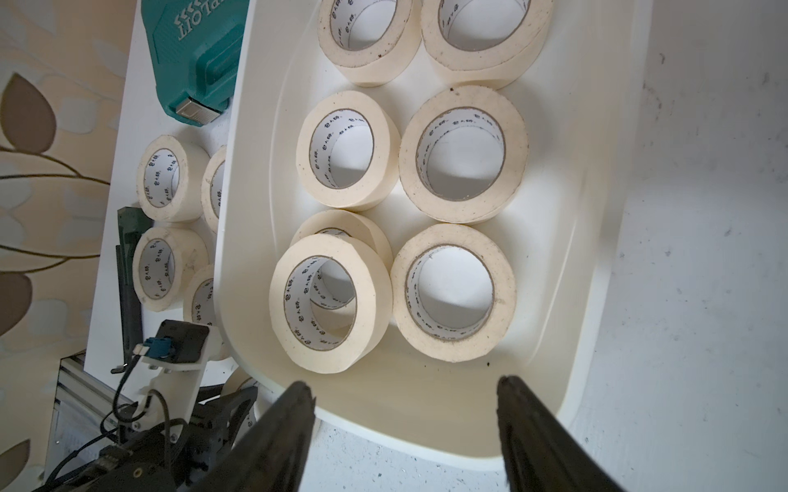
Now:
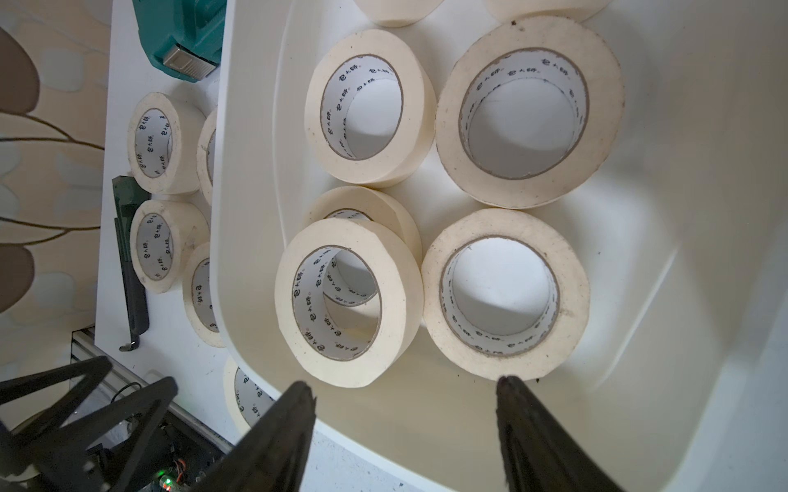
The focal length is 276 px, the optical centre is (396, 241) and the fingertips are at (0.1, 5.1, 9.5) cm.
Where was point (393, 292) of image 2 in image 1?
[366, 290]
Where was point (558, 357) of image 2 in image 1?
[496, 337]
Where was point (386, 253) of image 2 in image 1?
[360, 260]
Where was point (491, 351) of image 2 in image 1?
[446, 338]
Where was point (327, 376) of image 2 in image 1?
[312, 365]
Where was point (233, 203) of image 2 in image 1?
[235, 224]
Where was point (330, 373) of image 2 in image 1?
[315, 362]
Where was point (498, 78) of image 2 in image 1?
[446, 126]
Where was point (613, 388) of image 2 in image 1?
[540, 361]
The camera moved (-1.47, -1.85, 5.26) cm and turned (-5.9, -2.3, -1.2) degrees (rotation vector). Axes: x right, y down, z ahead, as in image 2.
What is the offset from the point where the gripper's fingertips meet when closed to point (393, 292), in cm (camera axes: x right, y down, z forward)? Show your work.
In image 1: (366, 290)
Lens distortion: small
Without the rotation = (366, 290) rotated by (5.9, 2.3, 1.2) degrees = (377, 260)
Shift in y = 260 − 292 = -32 px
Pixels from centre = 260 − 241 = 19 px
Depth = (focal length × move down − pixels from centre × move ahead) / shift = (276 × (-1.85) − 19 × 5.26) / (-32) = (-510.6 − 99.94) / (-32) = -610.54 / (-32) = 19.1 cm
Right of the camera ≈ -0.2 cm
Down from the camera ≈ 3.3 cm
From the fingertips = (right, down, depth) − fingertips = (-0.2, 3.3, 19.1) − (0.1, 5.1, 9.5) = (-0.3, -1.8, 9.6) cm
Between the fingers? no
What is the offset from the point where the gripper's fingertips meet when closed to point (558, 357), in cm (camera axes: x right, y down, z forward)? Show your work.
In image 1: (496, 337)
Lens distortion: small
Without the rotation = (496, 337) rotated by (5.9, 2.3, 1.2) degrees = (504, 309)
Shift in x = 504 − 558 = -54 px
Pixels from centre = 504 − 396 = 108 px
Depth = (focal length × move right − pixels from centre × move ahead) / shift = (276 × (-1.47) − 108 × 5.26) / (-54) = (-405.72 − 568.08) / (-54) = -973.8 / (-54) = 18.0 cm
Right of the camera ≈ 10.5 cm
Down from the camera ≈ 7.1 cm
From the fingertips = (right, down, depth) − fingertips = (10.5, 7.1, 18.0) − (0.1, 5.1, 9.5) = (10.4, 2.0, 8.5) cm
Between the fingers? no
